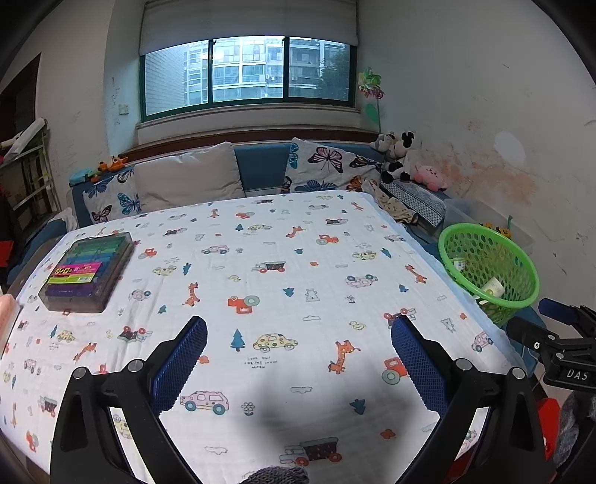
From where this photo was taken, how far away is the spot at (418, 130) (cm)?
around 121.3 centimetres
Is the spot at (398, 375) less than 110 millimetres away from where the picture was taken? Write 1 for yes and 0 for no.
0
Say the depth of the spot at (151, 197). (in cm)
around 102.3 centimetres
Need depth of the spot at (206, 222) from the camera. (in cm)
around 50.9 centimetres
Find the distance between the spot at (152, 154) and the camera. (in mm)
around 1255 millimetres
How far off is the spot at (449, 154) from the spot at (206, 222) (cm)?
around 131.9 centimetres
